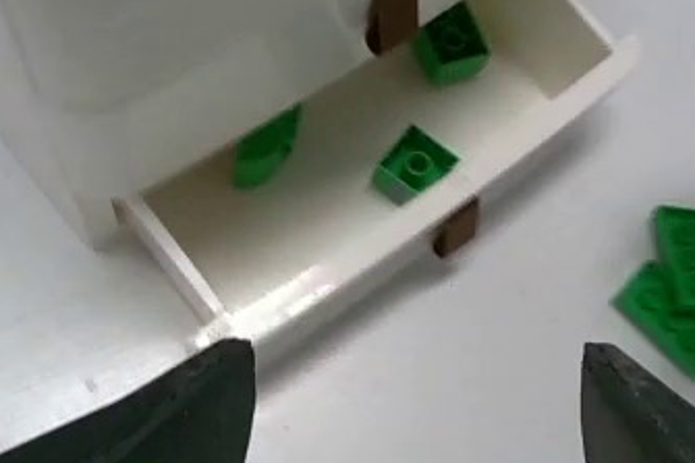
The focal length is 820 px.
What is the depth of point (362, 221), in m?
0.423
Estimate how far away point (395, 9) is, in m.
0.321
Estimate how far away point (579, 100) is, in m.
0.394
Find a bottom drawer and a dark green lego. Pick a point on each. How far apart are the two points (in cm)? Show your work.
Bottom drawer: at (266, 260), depth ≈ 40.3 cm
Dark green lego: at (451, 50), depth ≈ 43.6 cm
Gap in the image plane ≈ 14.5 cm
Depth gap = 43.6 − 40.3 = 3.3 cm
Distance = √(gap in the image plane² + depth gap²) = √(14.5² + 3.3²) = 14.9 cm
